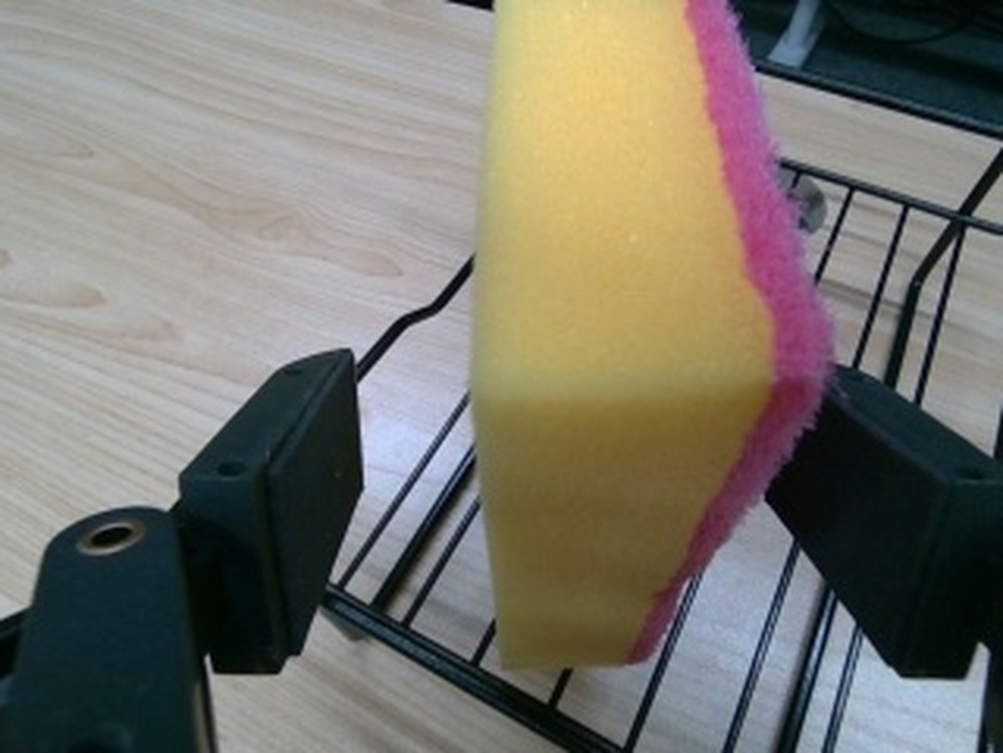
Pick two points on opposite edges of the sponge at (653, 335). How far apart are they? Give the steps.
True span ~ 2.9 cm
Edge pixels: (474, 335), (832, 335)
Apparent span = 832 - 474 = 358 px
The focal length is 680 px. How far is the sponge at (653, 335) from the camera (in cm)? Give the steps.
Distance from the camera = focal length * true span / apparent span = 680 * 2.9 / 358 = 5.5 cm
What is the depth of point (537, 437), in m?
0.061
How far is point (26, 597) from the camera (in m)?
0.189
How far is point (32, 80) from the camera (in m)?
0.334
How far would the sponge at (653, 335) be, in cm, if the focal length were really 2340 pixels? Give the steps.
Distance from the camera = focal length * true span / apparent span = 2340 * 2.9 / 358 = 19.0 cm
